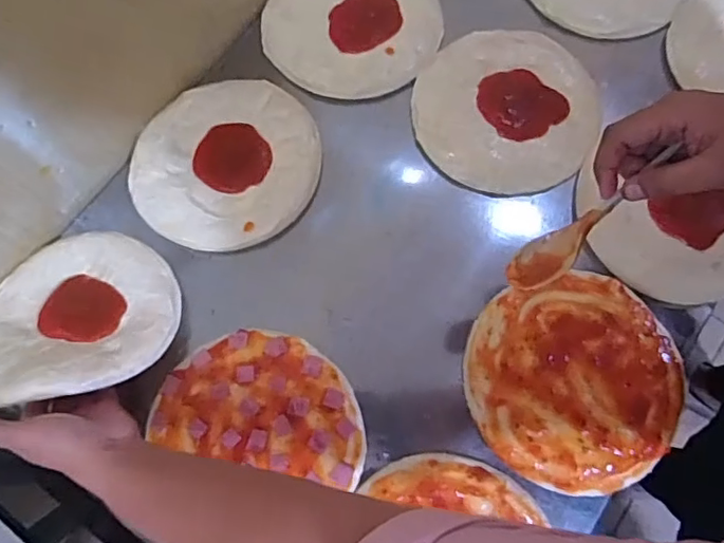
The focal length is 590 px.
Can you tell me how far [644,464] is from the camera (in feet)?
1.767

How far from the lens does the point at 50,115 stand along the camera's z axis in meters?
0.546

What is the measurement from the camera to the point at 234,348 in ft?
1.834

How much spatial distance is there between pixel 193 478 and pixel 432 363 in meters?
0.789

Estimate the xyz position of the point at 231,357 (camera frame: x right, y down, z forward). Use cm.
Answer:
(-12.2, 8.1, 55.4)

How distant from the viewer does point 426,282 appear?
3.815 ft

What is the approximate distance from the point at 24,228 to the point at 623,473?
61.7 centimetres

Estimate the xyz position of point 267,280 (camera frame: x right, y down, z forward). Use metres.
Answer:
(-0.171, 0.016, 1.071)

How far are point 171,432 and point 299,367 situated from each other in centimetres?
13.0

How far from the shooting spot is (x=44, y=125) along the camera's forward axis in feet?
1.788

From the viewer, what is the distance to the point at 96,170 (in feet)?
2.061

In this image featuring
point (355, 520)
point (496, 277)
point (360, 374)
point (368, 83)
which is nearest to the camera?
point (355, 520)

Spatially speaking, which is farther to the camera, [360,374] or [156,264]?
[360,374]

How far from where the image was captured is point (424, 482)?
0.526m

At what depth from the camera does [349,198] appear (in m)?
1.118

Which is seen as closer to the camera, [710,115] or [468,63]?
[710,115]

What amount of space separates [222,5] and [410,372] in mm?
713

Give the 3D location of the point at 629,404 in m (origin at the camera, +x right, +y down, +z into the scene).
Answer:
(0.245, 0.122, 0.541)

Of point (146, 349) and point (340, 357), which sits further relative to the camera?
point (340, 357)

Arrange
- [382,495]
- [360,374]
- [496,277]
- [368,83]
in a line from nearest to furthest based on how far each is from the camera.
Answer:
[382,495], [368,83], [360,374], [496,277]

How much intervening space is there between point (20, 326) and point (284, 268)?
55.8 centimetres

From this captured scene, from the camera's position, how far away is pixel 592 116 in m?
0.632

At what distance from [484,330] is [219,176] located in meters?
0.314
